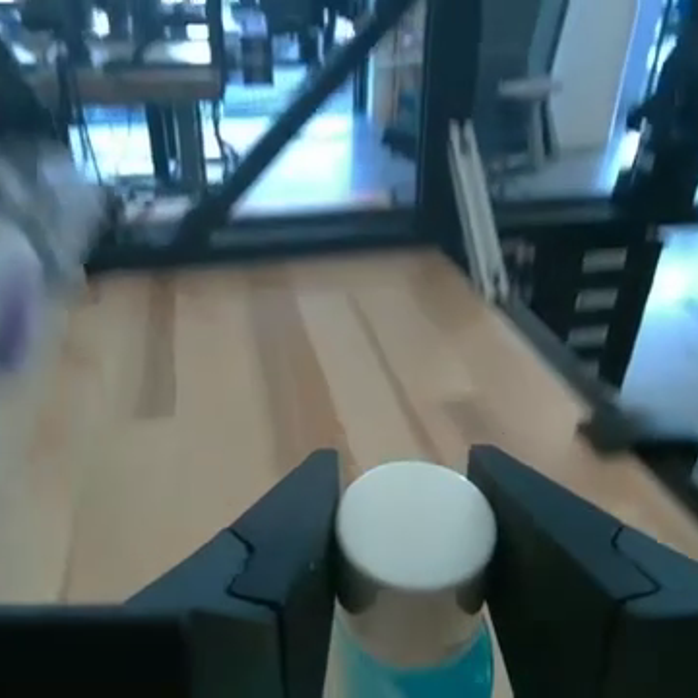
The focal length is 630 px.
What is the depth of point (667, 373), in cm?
190.5
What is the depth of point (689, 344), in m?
2.056
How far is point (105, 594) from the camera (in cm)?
25.2
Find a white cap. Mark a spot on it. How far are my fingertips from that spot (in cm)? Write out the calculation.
Where the fingertips would meet: at (409, 464), depth ≈ 11.0 cm
White cap: at (417, 526), depth ≈ 8.9 cm
Forward = object depth − fingertip depth = 8.9 − 11.0 = -2.1 cm
Right of the fingertips ≈ -0.1 cm
Down from the fingertips ≈ 0.5 cm
Straight-line distance = √(forward² + right² + down²) = √((-2.1)² + (-0.1)² + 0.5²) = 2.2 cm
